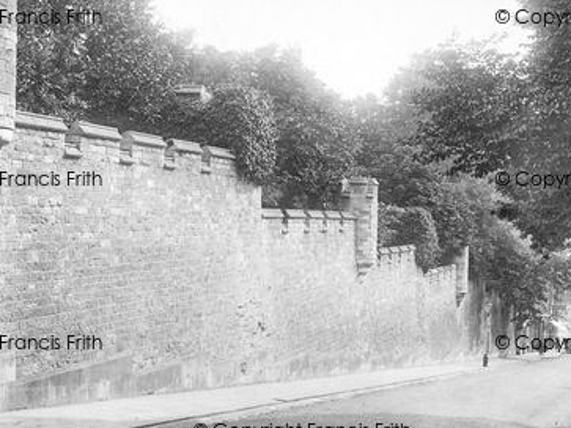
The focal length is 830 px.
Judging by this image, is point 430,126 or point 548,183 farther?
point 430,126

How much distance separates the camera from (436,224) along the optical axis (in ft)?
123

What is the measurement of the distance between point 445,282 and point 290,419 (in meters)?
24.3

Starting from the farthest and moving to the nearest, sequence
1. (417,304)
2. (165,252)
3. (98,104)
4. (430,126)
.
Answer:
1. (417,304)
2. (98,104)
3. (430,126)
4. (165,252)

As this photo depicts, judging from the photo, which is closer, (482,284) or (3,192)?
(3,192)

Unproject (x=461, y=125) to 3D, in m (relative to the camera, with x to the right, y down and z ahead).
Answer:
(4.02, -2.03, 18.75)

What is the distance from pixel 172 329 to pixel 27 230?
15.9 ft

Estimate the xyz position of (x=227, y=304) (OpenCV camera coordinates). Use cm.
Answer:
(-133, 206, 1907)

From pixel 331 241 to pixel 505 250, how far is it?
2581 cm

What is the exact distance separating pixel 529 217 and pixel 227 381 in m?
7.71

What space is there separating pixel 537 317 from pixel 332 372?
3193cm

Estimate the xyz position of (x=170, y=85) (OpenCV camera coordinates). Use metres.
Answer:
(-4.03, -4.51, 29.05)

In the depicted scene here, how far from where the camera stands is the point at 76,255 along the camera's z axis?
555 inches

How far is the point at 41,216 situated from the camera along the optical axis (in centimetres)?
1330

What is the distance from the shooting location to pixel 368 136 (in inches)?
1572

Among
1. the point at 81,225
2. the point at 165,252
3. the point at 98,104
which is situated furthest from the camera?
the point at 98,104

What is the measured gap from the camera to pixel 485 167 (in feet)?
60.5

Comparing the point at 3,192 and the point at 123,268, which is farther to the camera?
the point at 123,268

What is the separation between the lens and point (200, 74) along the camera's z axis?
3466 cm

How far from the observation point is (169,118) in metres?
19.9

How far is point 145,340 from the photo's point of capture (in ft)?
53.1

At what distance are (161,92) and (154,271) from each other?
1232cm

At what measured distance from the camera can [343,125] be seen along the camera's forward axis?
33.0 metres
